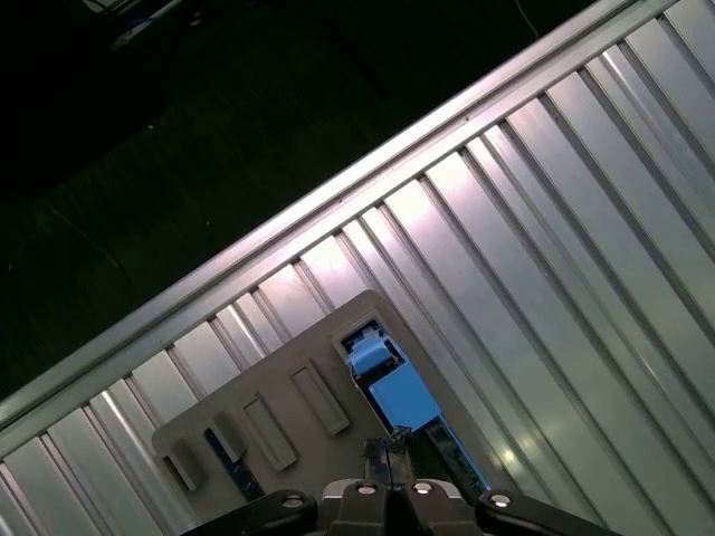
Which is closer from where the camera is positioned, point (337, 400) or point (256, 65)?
point (337, 400)

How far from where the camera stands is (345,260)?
13.63 inches

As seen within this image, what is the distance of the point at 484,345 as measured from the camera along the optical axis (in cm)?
34.2

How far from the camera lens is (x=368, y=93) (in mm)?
1163

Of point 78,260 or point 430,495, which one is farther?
point 78,260

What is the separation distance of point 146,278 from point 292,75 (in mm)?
654

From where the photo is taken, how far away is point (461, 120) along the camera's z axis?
0.35 meters

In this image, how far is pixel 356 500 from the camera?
0.11 meters

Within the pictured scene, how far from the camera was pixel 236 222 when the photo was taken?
3.741 ft

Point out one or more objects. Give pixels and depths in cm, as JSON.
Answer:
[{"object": "disk", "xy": [385, 392], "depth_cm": 18.8}]

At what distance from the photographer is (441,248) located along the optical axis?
34.8 cm

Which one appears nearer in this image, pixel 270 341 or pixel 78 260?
pixel 270 341

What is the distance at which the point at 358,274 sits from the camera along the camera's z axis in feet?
1.14

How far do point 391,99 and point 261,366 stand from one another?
995 mm

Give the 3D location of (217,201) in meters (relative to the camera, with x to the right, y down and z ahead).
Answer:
(-0.364, -0.185, 1.144)

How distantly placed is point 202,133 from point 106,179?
27.7cm

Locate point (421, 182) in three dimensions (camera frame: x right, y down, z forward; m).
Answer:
(0.051, -0.073, 0.356)

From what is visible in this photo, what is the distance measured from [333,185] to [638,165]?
244 mm
